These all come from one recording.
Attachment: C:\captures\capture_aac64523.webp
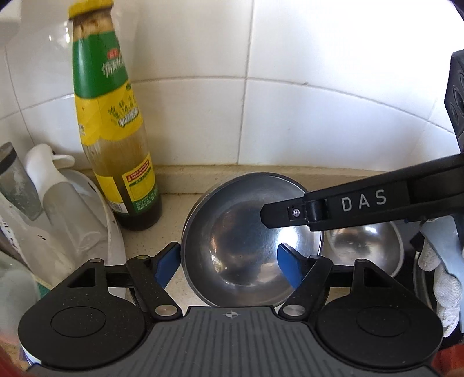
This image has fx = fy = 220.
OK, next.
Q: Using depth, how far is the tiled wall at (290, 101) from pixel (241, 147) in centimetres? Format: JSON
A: {"answer_cm": 8.8}
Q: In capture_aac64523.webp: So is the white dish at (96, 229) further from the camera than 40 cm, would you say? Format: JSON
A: {"answer": false}
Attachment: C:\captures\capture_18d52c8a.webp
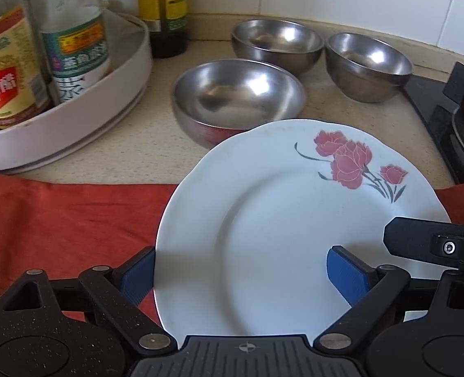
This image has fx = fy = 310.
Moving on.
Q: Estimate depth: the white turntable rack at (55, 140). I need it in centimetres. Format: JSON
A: {"answer_cm": 24.5}
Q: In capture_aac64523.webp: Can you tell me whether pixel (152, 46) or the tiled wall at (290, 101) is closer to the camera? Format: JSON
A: {"answer": "pixel (152, 46)"}
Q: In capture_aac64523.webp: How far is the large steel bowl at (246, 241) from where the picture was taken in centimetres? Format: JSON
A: {"answer_cm": 16.4}
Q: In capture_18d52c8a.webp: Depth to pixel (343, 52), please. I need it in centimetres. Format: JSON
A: {"answer_cm": 34.3}
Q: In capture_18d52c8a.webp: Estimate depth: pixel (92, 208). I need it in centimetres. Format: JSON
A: {"answer_cm": 23.1}
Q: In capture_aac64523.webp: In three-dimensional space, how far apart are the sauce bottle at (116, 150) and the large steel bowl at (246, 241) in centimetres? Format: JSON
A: {"answer_cm": 13.8}
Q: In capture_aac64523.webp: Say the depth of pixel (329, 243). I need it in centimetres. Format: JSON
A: {"answer_cm": 21.1}
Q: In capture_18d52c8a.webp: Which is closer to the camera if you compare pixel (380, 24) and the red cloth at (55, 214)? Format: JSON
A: {"answer": "red cloth at (55, 214)"}
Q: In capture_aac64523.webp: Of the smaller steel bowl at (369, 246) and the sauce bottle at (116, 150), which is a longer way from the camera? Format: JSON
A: {"answer": "smaller steel bowl"}
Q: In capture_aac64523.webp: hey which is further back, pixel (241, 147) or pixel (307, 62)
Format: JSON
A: {"answer": "pixel (241, 147)"}
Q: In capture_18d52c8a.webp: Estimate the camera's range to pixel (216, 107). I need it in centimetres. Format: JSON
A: {"answer_cm": 27.0}
